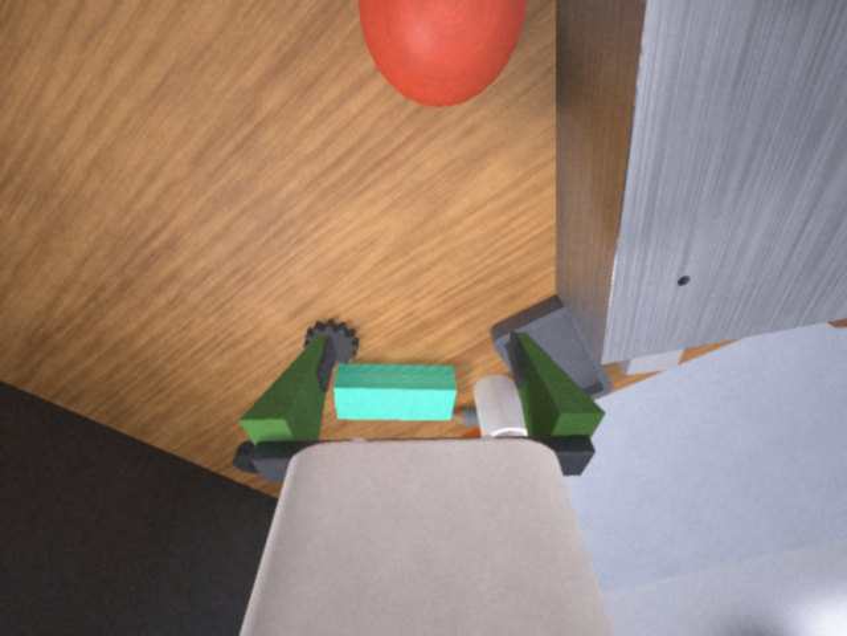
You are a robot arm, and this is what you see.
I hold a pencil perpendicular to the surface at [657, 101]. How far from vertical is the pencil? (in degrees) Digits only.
0
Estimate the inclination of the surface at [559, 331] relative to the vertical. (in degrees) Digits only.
90
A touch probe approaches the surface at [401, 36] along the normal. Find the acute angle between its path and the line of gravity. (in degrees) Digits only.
36
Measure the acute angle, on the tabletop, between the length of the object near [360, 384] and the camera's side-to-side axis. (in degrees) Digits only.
4
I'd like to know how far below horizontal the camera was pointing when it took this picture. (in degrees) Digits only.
52
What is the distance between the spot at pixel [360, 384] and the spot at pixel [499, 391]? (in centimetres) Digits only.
12
